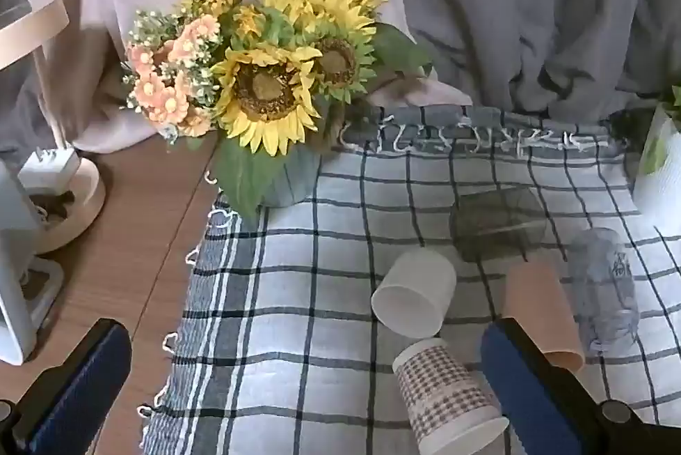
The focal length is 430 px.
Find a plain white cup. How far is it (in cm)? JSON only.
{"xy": [412, 300], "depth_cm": 35.8}
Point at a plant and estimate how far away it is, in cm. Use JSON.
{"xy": [254, 71], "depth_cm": 33.4}
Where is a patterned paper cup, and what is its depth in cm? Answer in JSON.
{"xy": [455, 417], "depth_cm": 26.3}
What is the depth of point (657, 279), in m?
0.392
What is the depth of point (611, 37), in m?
0.414
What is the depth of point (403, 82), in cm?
61.7
